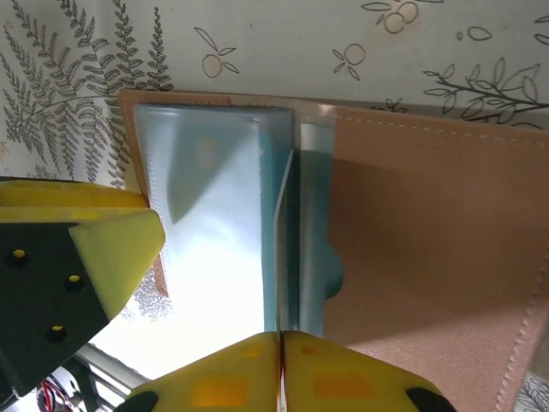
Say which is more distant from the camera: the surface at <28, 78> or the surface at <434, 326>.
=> The surface at <28, 78> is farther.
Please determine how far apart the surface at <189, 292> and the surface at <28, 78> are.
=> Around 143 millimeters, point to point.
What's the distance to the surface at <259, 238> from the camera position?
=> Roughly 125 millimeters from the viewpoint.
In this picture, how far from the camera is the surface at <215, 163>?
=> 125 millimeters or so.
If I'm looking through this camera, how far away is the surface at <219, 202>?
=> The surface at <219, 202> sits about 131 millimeters away.
